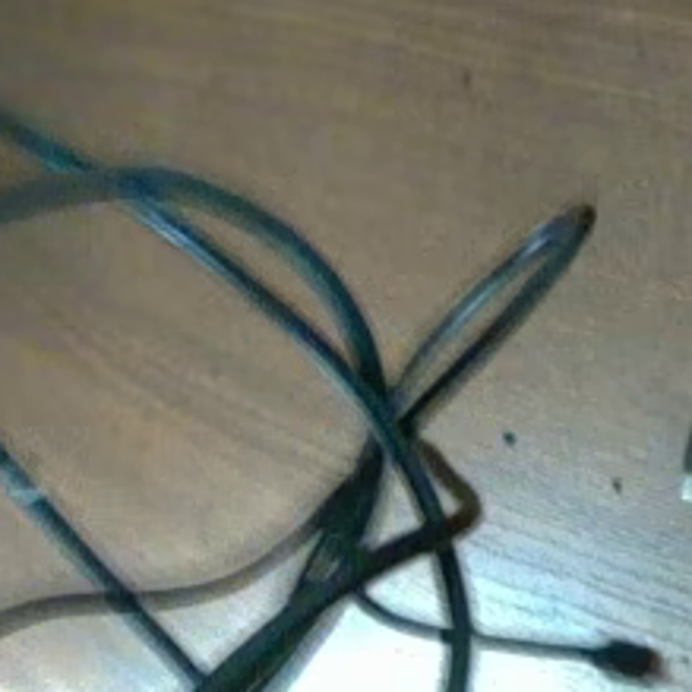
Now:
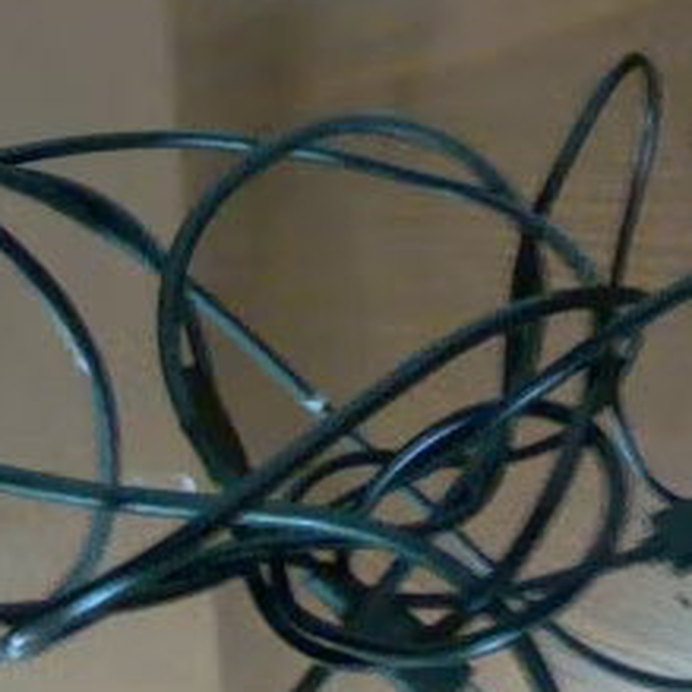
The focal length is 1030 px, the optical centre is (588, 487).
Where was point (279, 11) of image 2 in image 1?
out of view
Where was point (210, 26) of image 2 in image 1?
out of view
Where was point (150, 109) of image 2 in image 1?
out of view
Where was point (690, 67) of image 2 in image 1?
out of view
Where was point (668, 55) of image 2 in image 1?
out of view
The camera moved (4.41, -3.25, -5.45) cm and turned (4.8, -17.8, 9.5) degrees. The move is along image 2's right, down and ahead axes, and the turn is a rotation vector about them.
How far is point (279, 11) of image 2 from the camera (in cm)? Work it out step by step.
In image 1: out of view, so can't triangulate
Depth by eye ≈ 61.8 cm
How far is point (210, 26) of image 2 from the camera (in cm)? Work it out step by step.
In image 1: out of view, so can't triangulate
Depth by eye ≈ 72.0 cm
